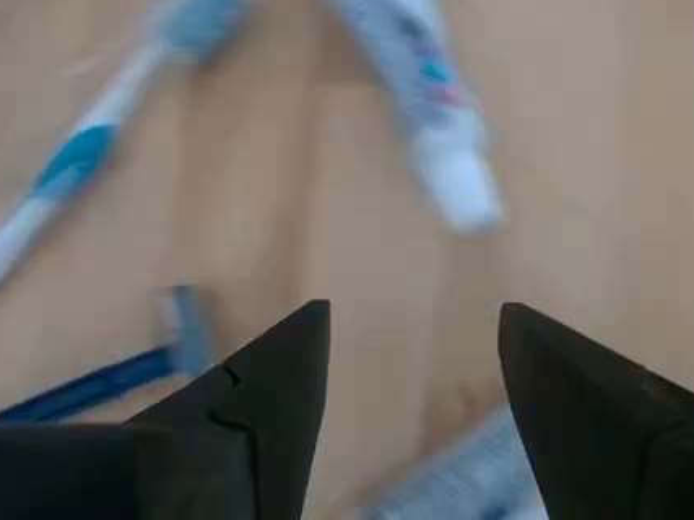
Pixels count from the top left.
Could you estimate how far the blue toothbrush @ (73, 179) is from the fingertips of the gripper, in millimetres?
141 mm
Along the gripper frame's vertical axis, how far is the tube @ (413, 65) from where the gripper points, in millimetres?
up by 47 mm
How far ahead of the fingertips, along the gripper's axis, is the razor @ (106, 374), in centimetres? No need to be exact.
5 cm
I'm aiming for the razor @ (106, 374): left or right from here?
left
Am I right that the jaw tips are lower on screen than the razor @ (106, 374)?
no
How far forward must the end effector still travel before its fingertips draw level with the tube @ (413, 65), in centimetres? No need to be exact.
6 cm
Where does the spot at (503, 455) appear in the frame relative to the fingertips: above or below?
below
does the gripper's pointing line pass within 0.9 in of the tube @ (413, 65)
no
